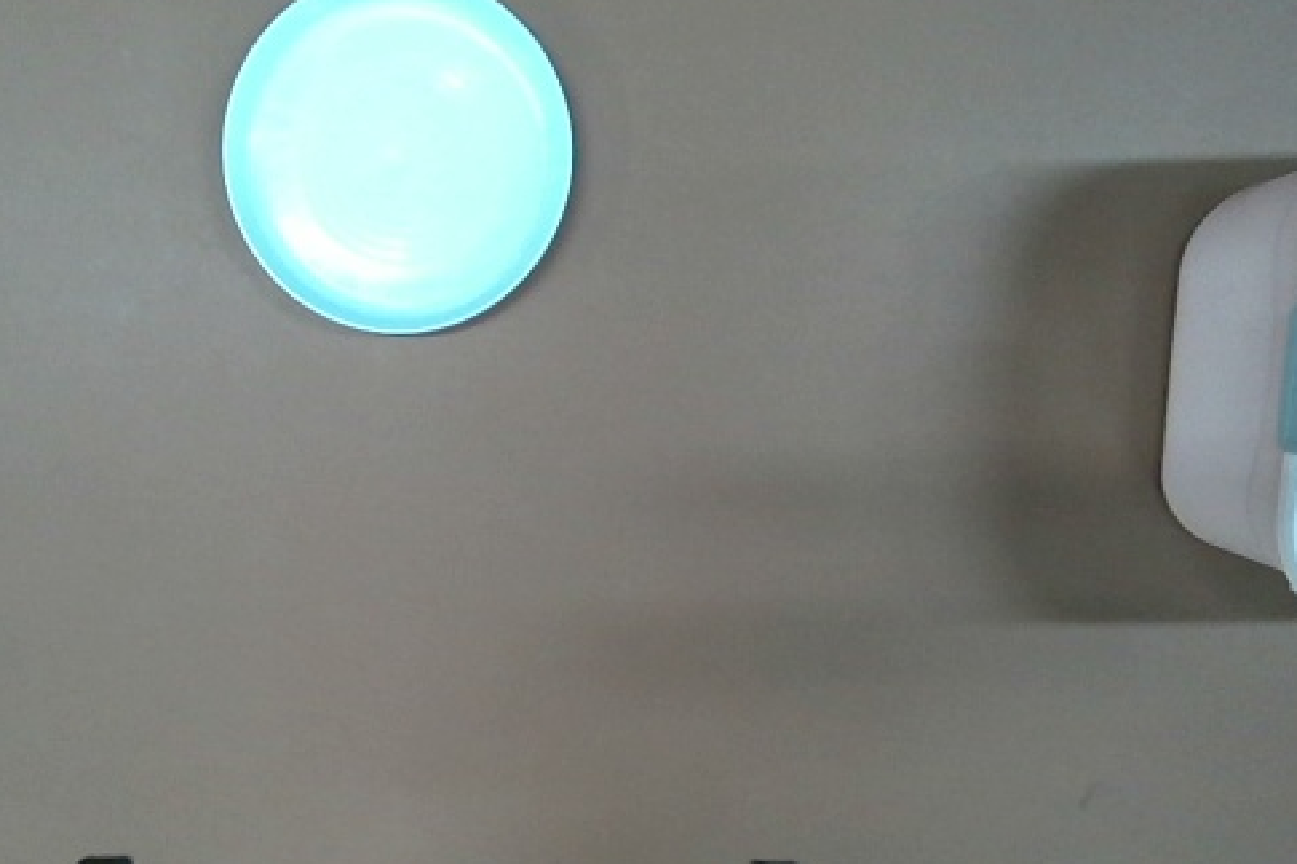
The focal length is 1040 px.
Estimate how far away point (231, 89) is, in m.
0.559
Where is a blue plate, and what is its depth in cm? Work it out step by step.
Location: (399, 140)
Edges: (272, 24), (523, 276)
Apparent span = sqrt((523 - 272)^2 + (276 - 24)^2) = 356 px
Real span: about 18.5 cm
Depth = focal length * real span / apparent span = 1040 * 18.5 / 356 = 54.0 cm
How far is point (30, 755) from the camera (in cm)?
62.3
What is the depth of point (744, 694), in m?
0.610
